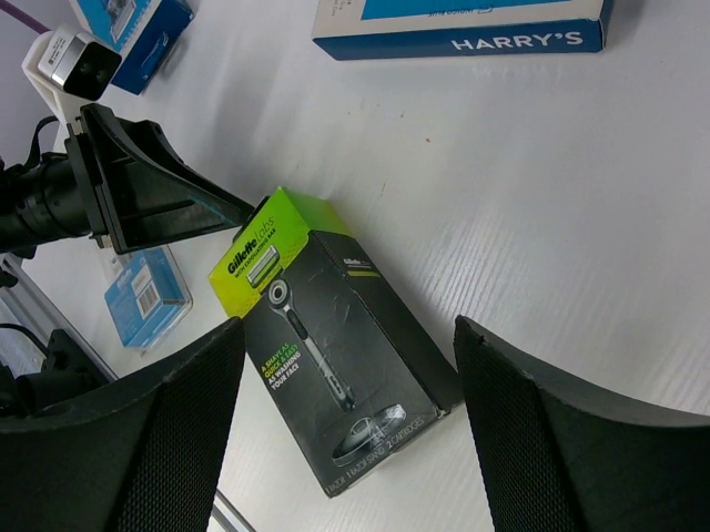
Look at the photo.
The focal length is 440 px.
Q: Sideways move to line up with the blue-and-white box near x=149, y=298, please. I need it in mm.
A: 197 mm left
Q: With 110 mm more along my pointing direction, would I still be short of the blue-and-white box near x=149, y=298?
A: yes
